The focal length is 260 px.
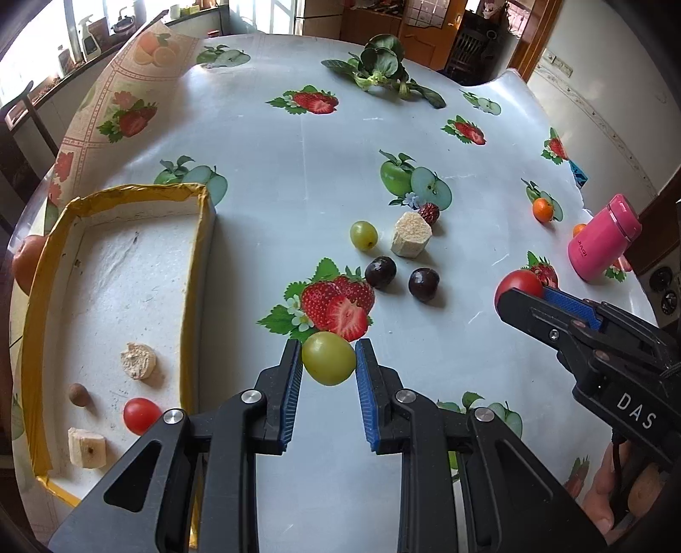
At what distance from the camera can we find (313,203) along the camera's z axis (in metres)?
0.249

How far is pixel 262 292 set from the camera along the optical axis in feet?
0.688

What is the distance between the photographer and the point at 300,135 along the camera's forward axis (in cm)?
26.7

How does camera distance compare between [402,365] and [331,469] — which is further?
[402,365]

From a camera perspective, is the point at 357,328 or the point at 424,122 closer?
the point at 357,328

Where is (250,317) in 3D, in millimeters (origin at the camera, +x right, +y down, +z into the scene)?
(-60, 30, 200)

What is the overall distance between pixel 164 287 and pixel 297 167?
0.178 meters

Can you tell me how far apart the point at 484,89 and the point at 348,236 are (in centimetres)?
54.2

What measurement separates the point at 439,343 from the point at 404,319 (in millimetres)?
37

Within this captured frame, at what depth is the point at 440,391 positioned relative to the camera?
184 millimetres

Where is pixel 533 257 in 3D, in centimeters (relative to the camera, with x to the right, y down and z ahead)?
(25.6, -2.6, 25.3)

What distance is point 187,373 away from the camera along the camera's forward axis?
0.146 metres

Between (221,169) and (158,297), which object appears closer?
(158,297)

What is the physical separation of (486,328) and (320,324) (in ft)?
0.509

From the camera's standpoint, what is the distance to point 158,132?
0.246m

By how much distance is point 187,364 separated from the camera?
0.485 feet

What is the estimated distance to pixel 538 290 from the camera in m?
0.115

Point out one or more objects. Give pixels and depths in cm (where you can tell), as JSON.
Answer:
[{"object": "pink flask", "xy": [604, 243]}, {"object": "green grape", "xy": [328, 358], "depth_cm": 11.3}, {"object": "yellow-rimmed tray", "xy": [194, 272], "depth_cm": 17.3}]
